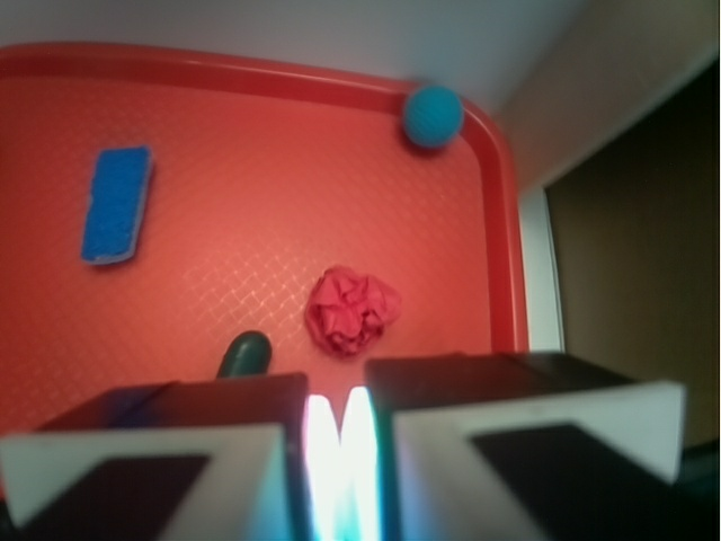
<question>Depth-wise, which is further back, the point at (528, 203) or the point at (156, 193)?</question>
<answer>the point at (528, 203)</answer>
